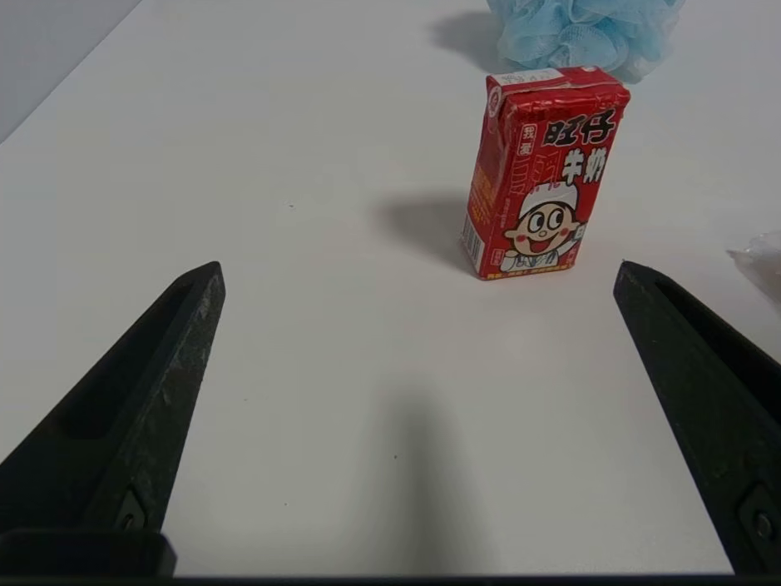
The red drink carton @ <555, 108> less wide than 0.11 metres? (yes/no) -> yes
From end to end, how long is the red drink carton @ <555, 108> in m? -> 0.088 metres
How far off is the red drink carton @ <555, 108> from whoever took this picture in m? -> 0.193 metres
